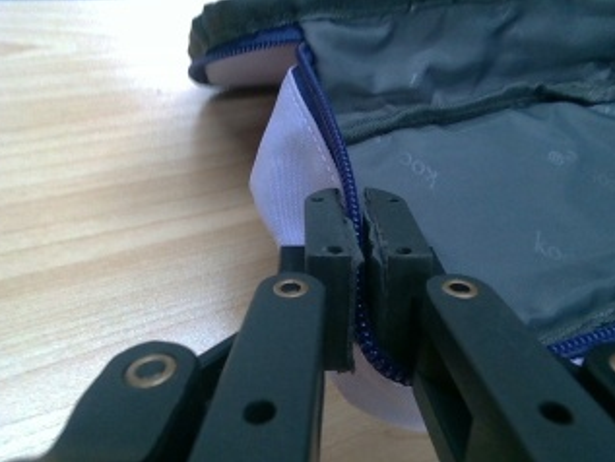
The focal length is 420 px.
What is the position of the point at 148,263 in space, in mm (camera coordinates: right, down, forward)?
(-63, 13, 171)

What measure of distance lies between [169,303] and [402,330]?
10.8 cm

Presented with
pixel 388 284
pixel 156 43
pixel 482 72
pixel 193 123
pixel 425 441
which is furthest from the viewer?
pixel 156 43

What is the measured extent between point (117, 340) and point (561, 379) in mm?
144

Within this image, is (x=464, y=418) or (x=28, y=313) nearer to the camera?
(x=464, y=418)

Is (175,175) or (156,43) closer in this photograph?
(175,175)

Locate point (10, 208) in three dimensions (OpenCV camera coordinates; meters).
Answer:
(-0.117, -0.009, 0.170)

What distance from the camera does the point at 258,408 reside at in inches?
2.09

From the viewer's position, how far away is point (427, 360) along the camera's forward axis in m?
0.077

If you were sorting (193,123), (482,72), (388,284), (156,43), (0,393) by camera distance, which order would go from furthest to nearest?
(156,43), (193,123), (482,72), (0,393), (388,284)

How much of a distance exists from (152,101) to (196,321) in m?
0.117

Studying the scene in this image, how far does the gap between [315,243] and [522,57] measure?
162 millimetres

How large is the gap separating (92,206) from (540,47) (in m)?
0.209

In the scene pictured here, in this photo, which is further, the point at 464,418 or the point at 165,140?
the point at 165,140

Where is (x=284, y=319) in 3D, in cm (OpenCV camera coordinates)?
(-0.4, 1.4, 6.8)

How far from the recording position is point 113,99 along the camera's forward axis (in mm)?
209

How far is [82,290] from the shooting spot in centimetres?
16.0

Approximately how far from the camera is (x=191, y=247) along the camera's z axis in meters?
0.179

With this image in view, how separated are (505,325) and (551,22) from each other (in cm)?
18.0

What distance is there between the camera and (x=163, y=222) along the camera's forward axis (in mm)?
182

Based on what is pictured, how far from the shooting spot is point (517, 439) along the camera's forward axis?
47 mm

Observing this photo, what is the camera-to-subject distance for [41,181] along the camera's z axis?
17.9 cm

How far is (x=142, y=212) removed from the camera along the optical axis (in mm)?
181
